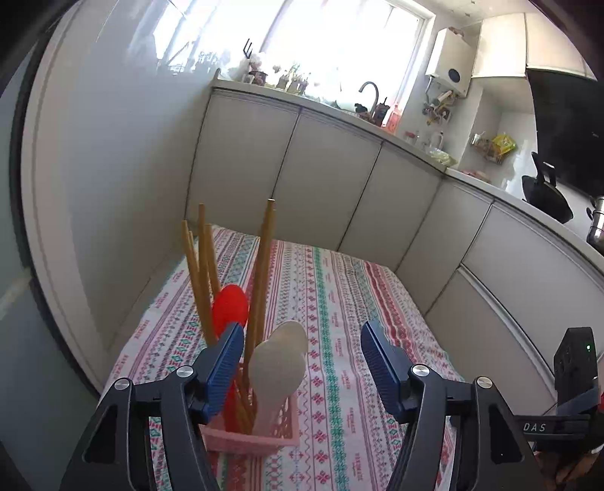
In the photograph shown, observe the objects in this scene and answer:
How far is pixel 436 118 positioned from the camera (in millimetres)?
1272

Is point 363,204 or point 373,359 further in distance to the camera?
point 363,204

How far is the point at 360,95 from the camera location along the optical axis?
1121mm

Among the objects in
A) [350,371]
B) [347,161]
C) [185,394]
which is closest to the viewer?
[185,394]

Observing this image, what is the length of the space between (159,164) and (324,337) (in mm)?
711

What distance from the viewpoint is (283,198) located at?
1047 mm

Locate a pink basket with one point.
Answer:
(261, 431)

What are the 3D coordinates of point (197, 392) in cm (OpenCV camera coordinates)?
(-3.8, 4.5, 6.8)

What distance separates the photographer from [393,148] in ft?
3.114

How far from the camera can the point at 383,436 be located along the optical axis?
0.818 ft

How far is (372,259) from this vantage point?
1271 millimetres

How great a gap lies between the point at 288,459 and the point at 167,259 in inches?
36.83

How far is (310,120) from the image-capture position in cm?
86.4

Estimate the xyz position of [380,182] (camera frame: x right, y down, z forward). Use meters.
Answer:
(0.373, -0.401, 1.035)

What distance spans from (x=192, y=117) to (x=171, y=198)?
1.114ft

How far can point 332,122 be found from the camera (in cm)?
87.5

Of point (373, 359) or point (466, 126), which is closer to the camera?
point (373, 359)

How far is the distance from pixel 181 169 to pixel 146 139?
1.166 ft
